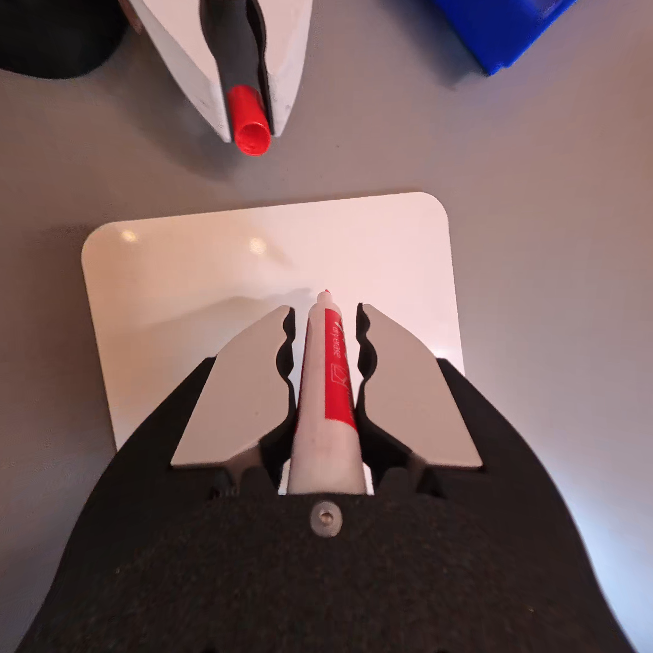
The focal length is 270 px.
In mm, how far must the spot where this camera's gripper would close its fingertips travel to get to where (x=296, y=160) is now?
105

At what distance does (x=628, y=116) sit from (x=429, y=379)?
285 millimetres

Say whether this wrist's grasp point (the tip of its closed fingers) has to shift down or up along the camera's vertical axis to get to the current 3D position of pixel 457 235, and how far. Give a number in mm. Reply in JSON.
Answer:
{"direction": "up", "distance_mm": 55}

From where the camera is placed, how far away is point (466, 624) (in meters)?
0.038

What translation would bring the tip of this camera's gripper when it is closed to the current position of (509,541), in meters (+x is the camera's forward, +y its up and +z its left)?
(-0.095, -0.047, -0.033)

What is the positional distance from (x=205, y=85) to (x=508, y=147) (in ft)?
0.651

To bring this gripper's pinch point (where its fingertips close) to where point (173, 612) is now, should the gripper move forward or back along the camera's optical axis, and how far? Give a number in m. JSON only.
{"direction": "back", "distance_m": 0.105}

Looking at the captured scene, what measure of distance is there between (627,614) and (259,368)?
0.363 meters

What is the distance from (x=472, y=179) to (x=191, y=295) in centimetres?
20.5

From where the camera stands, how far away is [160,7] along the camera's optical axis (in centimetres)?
9.5

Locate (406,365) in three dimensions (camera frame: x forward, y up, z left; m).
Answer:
(0.090, -0.013, -0.026)

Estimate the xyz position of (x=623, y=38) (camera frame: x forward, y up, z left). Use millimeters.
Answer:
(201, 212, -218)

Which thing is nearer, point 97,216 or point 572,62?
point 97,216

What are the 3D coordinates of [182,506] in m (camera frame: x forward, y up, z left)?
(0.055, -0.036, 0.029)

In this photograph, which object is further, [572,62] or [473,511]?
[572,62]

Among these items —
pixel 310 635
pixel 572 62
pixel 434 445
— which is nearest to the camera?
pixel 310 635

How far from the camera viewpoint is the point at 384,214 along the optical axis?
0.183m

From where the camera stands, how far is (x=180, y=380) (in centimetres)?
17.1

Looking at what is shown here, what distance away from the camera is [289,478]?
0.062m

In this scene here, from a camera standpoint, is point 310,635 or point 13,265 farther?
point 13,265

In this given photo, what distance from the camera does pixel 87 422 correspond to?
0.166 meters

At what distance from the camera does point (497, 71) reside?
0.190 metres

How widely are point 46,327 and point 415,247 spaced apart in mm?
234

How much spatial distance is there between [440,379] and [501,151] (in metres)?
0.197

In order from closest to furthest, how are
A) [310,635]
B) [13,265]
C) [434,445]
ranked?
[310,635], [434,445], [13,265]

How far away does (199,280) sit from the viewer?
170 millimetres

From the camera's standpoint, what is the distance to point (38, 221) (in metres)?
0.159
